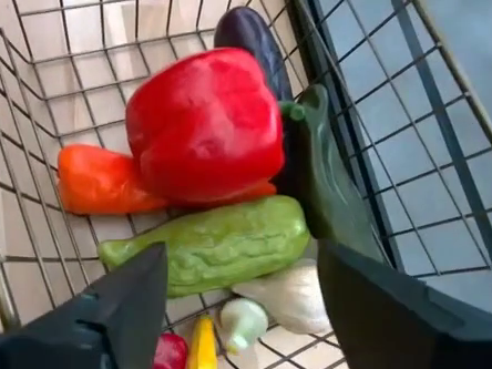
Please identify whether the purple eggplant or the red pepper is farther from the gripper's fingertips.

purple eggplant

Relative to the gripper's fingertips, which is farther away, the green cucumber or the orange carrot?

orange carrot

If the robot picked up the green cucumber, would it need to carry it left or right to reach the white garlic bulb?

right

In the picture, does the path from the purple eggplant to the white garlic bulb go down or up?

down

